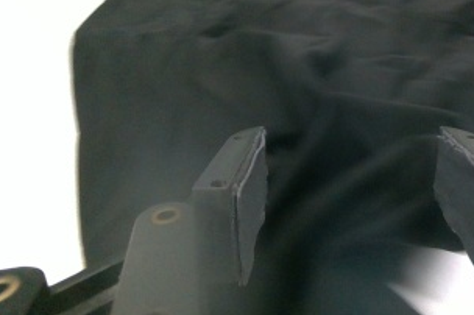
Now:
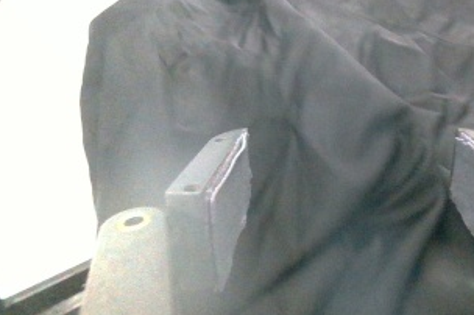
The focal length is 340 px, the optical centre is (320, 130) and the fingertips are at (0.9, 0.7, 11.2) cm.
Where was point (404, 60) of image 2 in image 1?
[371, 29]
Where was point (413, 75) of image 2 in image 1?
[380, 41]
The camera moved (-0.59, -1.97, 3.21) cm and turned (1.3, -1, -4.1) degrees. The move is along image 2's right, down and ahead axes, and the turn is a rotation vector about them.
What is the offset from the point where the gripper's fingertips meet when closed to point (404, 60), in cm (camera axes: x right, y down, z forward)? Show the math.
Same point in image 1: (371, 29)
Lens distortion: small
Without the rotation = (371, 29) rotated by (-1.3, 1, 4.1) degrees = (384, 41)
Shift in x = 384 − 404 = -20 px
Pixels from centre = 384 − 320 = 64 px
Depth = (focal length × move right − pixels from centre × move ahead) ÷ shift = (340 × (-0.59) − 64 × 3.21) ÷ (-20) = (-200.6 − 205.44) ÷ (-20) = -406.04 ÷ (-20) = 20.3 cm
Right of the camera = (x − centre x) × depth ÷ focal length = (404 − 320) × 20.3 ÷ 340 = 5.0 cm
Down from the camera = (y − centre y) × depth ÷ focal length = (60 − 130) × 20.3 ÷ 340 = -4.2 cm
Offset = (right, down, depth) − fingertips = (5.0, -4.2, 20.3) − (0.9, 0.7, 11.2) = (4.1, -4.9, 9.1) cm
If I closed now, would that point be between the fingertips? no
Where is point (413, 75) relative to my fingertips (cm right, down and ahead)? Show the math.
Same point in image 1: (380, 41)
Lens distortion: small
Without the rotation = (380, 41) rotated by (-1.3, 1, 4.1) degrees = (392, 54)
Shift in x = 392 − 413 = -21 px
Pixels from centre = 392 − 320 = 72 px
Depth = (focal length × move right − pixels from centre × move ahead) ÷ shift = (340 × (-0.59) − 72 × 3.21) ÷ (-21) = (-200.6 − 231.12) ÷ (-21) = -431.72 ÷ (-21) = 20.6 cm
Right of the camera = (x − centre x) × depth ÷ focal length = (413 − 320) × 20.6 ÷ 340 = 5.6 cm
Down from the camera = (y − centre y) × depth ÷ focal length = (75 − 130) × 20.6 ÷ 340 = -3.3 cm
Offset = (right, down, depth) − fingertips = (5.6, -3.3, 20.6) − (0.9, 0.7, 11.2) = (4.7, -4.0, 9.4) cm
If I closed now, would that point be between the fingertips? no
